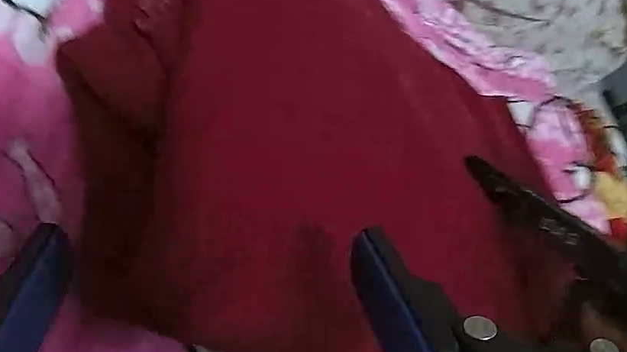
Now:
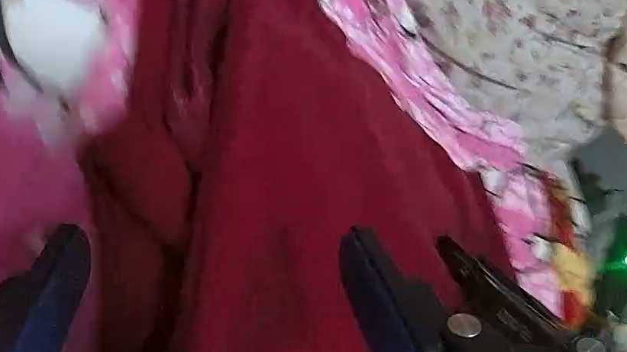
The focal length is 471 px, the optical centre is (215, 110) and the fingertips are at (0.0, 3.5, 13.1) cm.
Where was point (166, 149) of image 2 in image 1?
[139, 49]
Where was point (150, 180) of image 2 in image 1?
[124, 76]
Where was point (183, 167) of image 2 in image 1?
[157, 64]
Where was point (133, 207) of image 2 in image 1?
[107, 102]
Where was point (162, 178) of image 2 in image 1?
[136, 73]
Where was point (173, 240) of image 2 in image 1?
[146, 127]
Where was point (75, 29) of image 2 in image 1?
out of view
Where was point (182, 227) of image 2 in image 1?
[157, 116]
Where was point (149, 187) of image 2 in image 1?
[123, 83]
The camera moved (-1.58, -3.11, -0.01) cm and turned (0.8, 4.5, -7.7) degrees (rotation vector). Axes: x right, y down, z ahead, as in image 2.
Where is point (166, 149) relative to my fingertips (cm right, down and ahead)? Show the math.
In image 1: (139, 49)
Lens distortion: small
With the camera's turn undone = (139, 49) rotated by (-0.8, -4.5, 7.7) degrees = (109, 43)
Shift in y = 43 - 149 = -106 px
Pixels from centre = 43 - 110 = -67 px
Depth = (focal length × move down - pixels from centre × move ahead) / shift = (471 × (-3.11) - (-67) × (-0.01)) / (-106) = (-1464.81 - 0.67) / (-106) = -1465.48 / (-106) = 13.8 cm
Right of the camera = (x - centre x) × depth / focal length = (166 - 215) × 13.8 / 471 = -1.4 cm
Down from the camera = (y - centre y) × depth / focal length = (149 - 110) × 13.8 / 471 = 1.1 cm
Offset = (right, down, depth) - fingertips = (-1.4, 1.1, 13.8) - (0.0, 3.5, 13.1) = (-1.4, -2.4, 0.7) cm
Between the fingers? no
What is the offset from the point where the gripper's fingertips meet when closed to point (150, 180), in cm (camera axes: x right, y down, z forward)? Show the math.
In image 1: (124, 76)
Lens distortion: small
With the camera's turn undone = (124, 76) rotated by (-0.8, -4.5, 7.7) degrees = (90, 67)
Shift in y = 67 - 180 = -113 px
Pixels from centre = 67 - 110 = -43 px
Depth = (focal length × move down - pixels from centre × move ahead) / shift = (471 × (-3.11) - (-43) × (-0.01)) / (-113) = (-1464.81 - 0.43) / (-113) = -1465.24 / (-113) = 13.0 cm
Right of the camera = (x - centre x) × depth / focal length = (150 - 215) × 13.0 / 471 = -1.8 cm
Down from the camera = (y - centre y) × depth / focal length = (180 - 110) × 13.0 / 471 = 1.9 cm
Offset = (right, down, depth) - fingertips = (-1.8, 1.9, 13.0) - (0.0, 3.5, 13.1) = (-1.8, -1.6, -0.1) cm
Between the fingers? maybe
